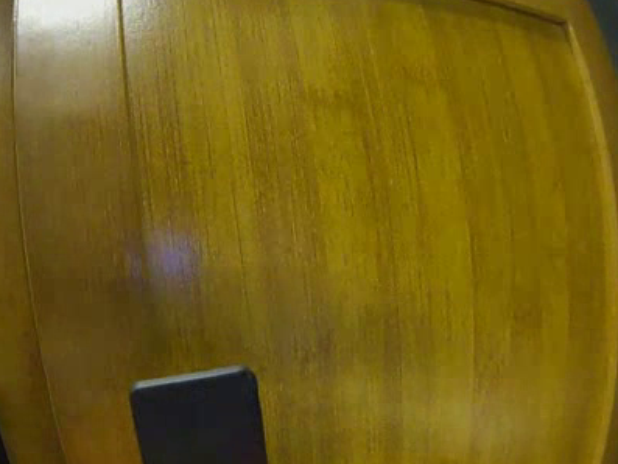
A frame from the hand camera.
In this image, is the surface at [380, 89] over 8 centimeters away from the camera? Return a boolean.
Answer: true
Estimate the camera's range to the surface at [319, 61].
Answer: roughly 19.0 centimeters
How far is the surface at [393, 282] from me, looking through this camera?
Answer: roughly 19.5 centimeters
